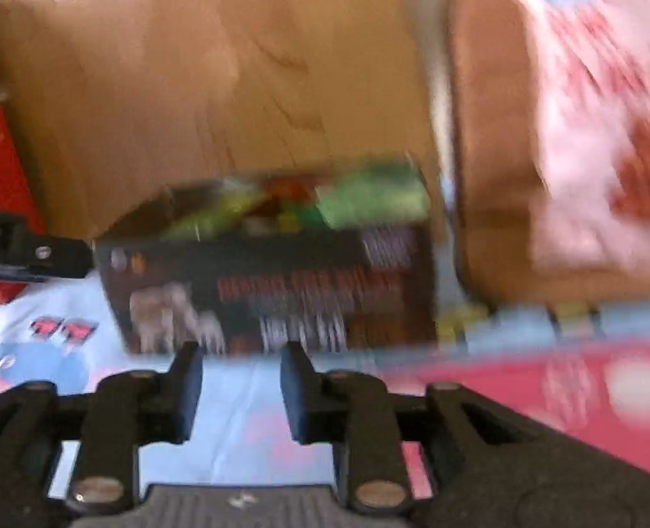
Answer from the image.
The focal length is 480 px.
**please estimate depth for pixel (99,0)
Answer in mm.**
It's roughly 366 mm from the lens.

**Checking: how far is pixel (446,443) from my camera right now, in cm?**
It's about 7.6 cm away.

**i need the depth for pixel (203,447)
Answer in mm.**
229 mm, roughly.

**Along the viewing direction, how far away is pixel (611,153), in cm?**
27.9 cm or so.

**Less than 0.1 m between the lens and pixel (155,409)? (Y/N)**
Y.

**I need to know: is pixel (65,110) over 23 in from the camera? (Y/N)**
N.

